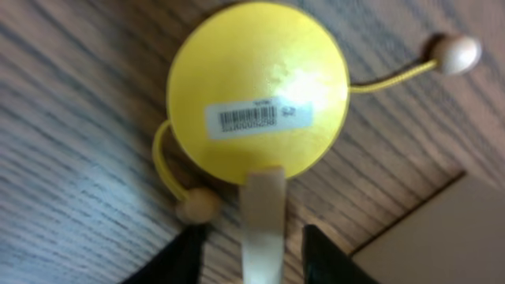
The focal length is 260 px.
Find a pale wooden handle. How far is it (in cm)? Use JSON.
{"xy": [262, 193], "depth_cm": 7.7}
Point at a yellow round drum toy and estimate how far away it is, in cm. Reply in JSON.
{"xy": [258, 89], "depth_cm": 6.7}
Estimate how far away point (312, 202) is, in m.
0.101
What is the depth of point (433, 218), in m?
0.107
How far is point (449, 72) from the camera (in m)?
0.085
